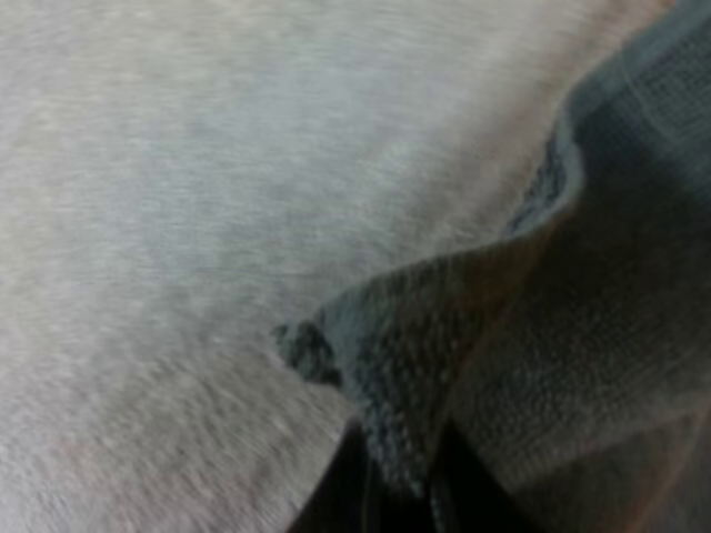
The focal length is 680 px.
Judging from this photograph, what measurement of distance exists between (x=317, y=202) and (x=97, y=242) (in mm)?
105

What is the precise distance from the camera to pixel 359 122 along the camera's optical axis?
0.31 meters

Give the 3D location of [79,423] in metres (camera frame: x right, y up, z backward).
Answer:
(-0.133, -0.067, -0.314)

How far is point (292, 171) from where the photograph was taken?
1.025 ft

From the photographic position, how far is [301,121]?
1.028 ft

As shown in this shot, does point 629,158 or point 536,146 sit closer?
point 629,158

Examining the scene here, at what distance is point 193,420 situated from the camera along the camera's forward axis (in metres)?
0.31

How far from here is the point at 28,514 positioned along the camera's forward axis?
0.31 m

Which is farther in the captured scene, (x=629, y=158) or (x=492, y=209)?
(x=492, y=209)

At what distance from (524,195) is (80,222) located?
20.5 cm

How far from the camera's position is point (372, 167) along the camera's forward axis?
30.9cm

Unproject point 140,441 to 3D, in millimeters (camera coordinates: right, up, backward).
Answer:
(-104, -74, -311)

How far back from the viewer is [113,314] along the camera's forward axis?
31.6cm

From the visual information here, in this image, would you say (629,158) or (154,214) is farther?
(154,214)

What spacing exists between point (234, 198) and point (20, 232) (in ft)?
0.34

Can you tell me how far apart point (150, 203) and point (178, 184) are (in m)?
0.02

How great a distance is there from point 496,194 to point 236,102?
12.7 cm

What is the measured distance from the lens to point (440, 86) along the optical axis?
308mm

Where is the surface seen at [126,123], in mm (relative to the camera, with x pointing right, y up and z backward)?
(-114, 73, -320)

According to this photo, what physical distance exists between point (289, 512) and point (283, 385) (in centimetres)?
5.6

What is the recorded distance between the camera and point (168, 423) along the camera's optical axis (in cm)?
31.0
